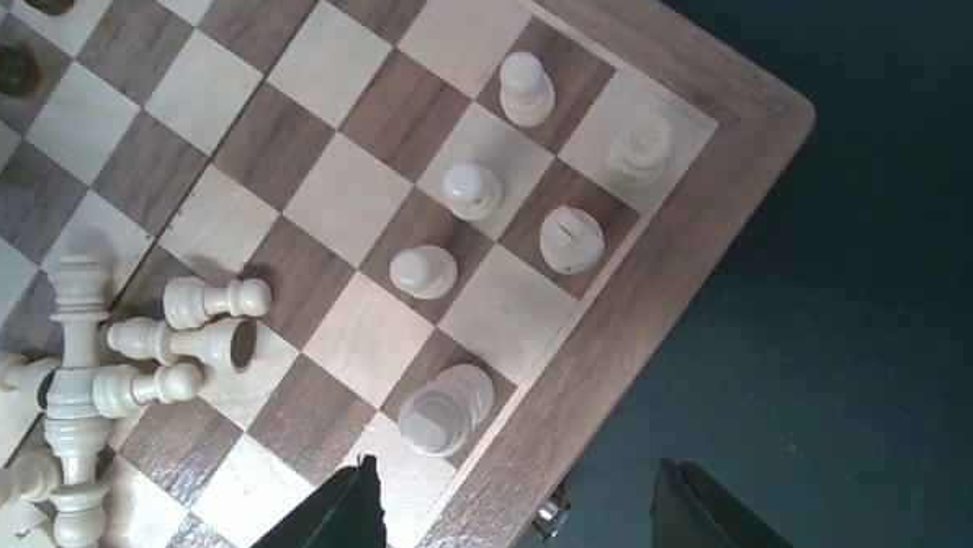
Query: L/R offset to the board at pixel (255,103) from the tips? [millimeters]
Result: 80 millimeters to the left
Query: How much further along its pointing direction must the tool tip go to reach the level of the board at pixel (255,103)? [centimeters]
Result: 12.7 centimeters
